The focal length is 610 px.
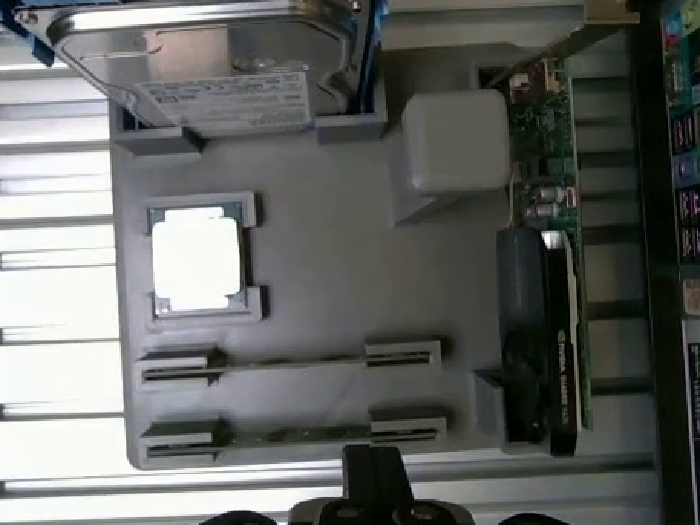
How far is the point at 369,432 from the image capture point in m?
0.293

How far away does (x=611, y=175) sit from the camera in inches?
12.69

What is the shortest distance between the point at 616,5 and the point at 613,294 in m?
0.171

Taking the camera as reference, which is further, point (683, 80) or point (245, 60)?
point (683, 80)

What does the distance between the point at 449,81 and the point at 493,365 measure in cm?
14.8

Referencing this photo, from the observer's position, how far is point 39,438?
31.2cm

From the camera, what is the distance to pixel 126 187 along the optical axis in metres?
0.306

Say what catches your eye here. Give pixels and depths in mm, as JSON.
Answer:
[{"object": "hard drive", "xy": [219, 32], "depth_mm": 172}, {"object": "processor", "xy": [199, 257], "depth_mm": 292}, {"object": "grey moulded fixture", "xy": [340, 293], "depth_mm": 308}]

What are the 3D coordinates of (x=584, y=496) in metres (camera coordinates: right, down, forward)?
(0.121, 0.121, 0.321)

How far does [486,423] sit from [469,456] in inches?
1.42

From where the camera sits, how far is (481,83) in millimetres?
280

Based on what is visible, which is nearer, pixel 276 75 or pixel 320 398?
pixel 276 75

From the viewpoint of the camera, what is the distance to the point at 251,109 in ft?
0.835

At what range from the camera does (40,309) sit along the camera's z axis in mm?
312

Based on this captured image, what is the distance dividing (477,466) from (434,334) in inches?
2.90

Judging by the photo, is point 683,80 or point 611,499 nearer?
point 683,80

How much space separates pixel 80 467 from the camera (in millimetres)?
312

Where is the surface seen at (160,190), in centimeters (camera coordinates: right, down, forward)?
(-9.8, -3.7, 30.6)
